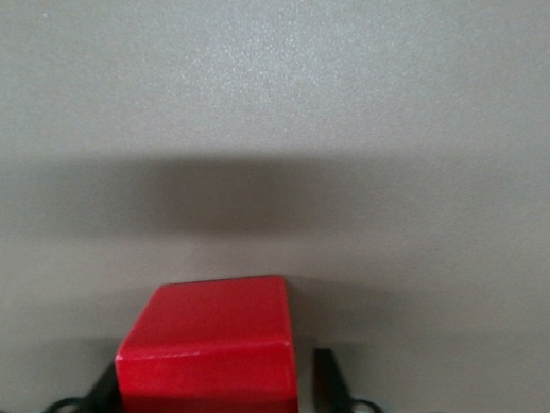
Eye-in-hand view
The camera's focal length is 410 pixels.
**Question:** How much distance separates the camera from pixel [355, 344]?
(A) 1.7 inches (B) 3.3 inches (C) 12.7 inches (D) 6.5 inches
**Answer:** D

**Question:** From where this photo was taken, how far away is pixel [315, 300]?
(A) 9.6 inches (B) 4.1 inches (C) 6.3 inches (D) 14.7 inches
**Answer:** C

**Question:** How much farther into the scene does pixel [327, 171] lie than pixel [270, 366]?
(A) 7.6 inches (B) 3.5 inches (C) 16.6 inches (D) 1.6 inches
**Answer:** D

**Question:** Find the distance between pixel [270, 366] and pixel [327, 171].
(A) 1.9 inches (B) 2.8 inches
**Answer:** B

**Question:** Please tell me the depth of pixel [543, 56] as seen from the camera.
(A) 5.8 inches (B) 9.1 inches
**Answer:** A

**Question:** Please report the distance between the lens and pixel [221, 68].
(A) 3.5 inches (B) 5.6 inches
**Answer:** B

